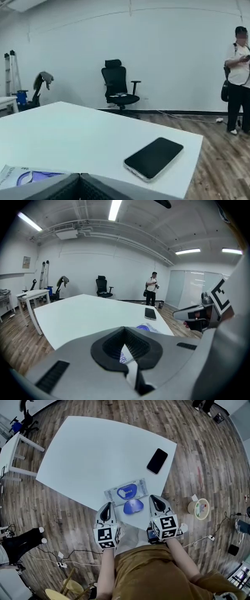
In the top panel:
| further back: the pack at column 24, row 177 or pixel column 89, row 77 | Pixel column 89, row 77. |
| distance camera to pixel column 135, row 19 | 239 cm. |
| depth of pixel column 138, row 64 | 259 cm. |
| distance from camera to pixel column 149, row 55 | 254 cm. |
| pixel column 102, row 135 distance to camera | 41 cm. |
| pixel column 48, row 38 depth | 248 cm. |
| pixel column 118, row 21 z-depth | 241 cm. |
